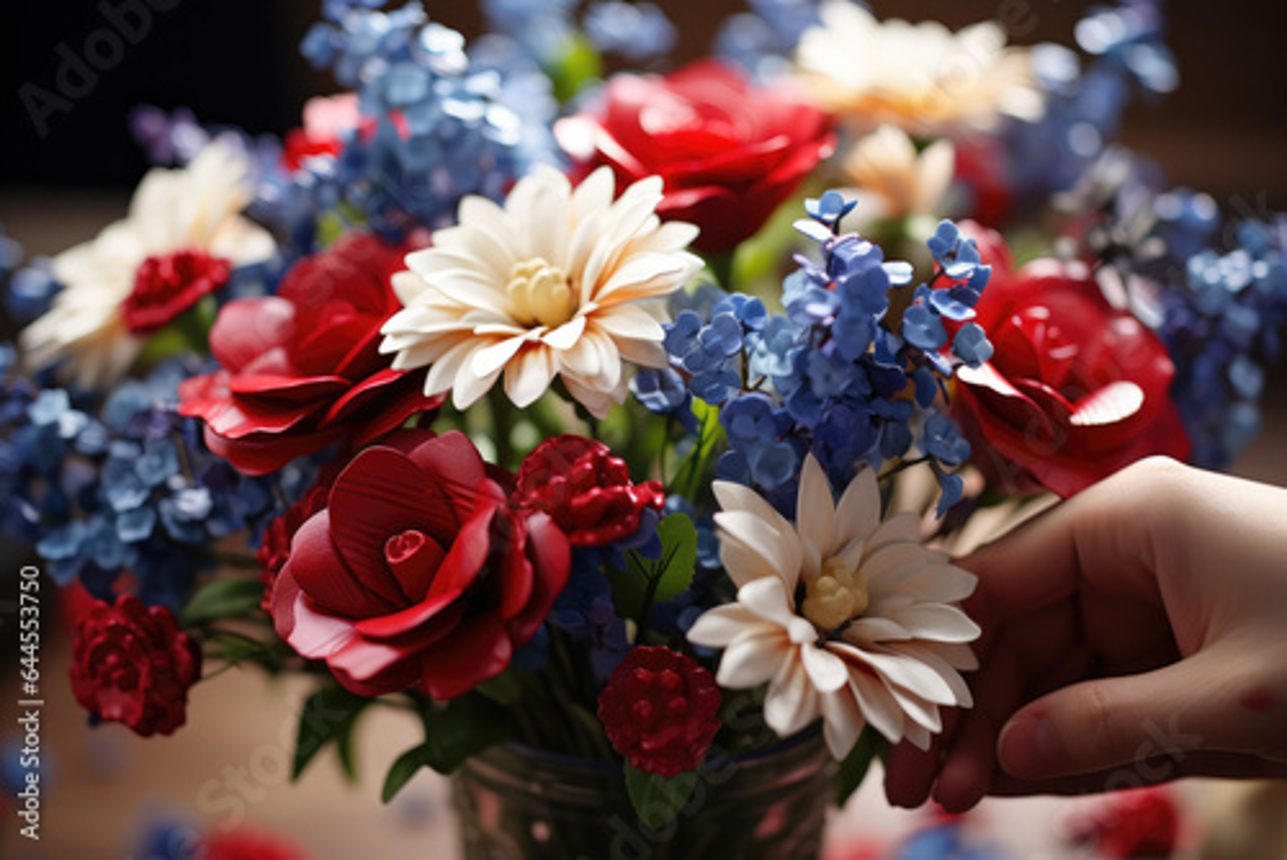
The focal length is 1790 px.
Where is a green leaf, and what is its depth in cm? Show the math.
Pixel: (655, 572)
Edge pixels: (616, 611), (693, 526)
Apparent span = √((693 − 616)² + (611 − 526)²) = 115 px
Actual span ≈ 2.8 cm
Distance from the camera = focal length × actual span / apparent span = 1790 × 2.8 / 115 = 43.6 cm
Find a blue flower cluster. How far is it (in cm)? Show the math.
Pixel: (832, 361)
Edge pixels: (655, 410), (974, 312)
Apparent span = √((974 − 655)² + (410 − 312)²) = 334 px
Actual span ≈ 7.7 cm
Distance from the camera = focal length × actual span / apparent span = 1790 × 7.7 / 334 = 41.3 cm
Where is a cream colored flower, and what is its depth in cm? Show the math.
Pixel: (541, 292)
Edge pixels: (382, 348), (696, 235)
Apparent span = √((696 − 382)² + (348 − 235)²) = 334 px
Actual span ≈ 8.0 cm
Distance from the camera = focal length × actual span / apparent span = 1790 × 8.0 / 334 = 42.9 cm
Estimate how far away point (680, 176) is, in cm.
47.3
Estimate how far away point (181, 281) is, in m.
0.51
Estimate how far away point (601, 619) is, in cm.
42.7
